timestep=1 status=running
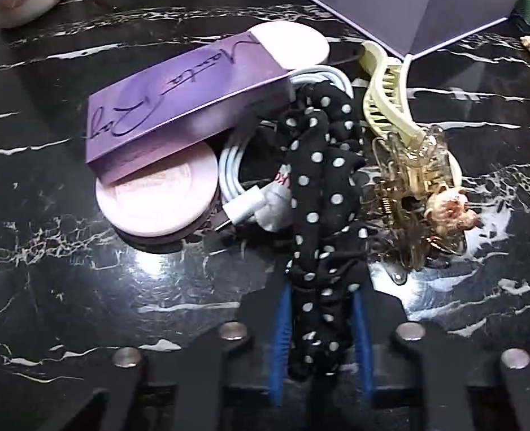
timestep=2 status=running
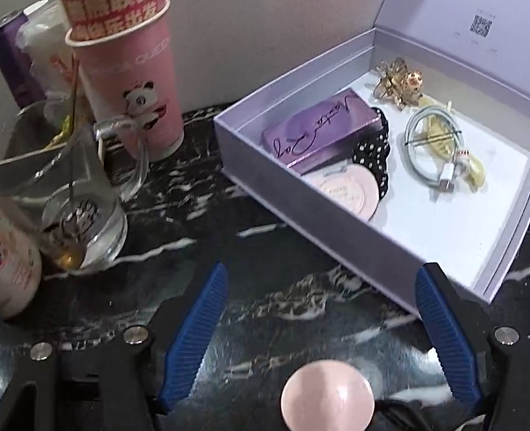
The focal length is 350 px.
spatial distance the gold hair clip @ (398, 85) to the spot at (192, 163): 8.5 inches
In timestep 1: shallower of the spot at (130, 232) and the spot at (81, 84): the spot at (130, 232)
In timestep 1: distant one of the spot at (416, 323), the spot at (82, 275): the spot at (82, 275)
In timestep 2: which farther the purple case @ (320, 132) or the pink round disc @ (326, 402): the purple case
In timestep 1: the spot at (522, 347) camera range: 4.6 inches
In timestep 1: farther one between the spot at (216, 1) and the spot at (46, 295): the spot at (216, 1)
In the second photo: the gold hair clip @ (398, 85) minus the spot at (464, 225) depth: 2.9 inches
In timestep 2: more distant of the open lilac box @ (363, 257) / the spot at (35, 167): the open lilac box @ (363, 257)
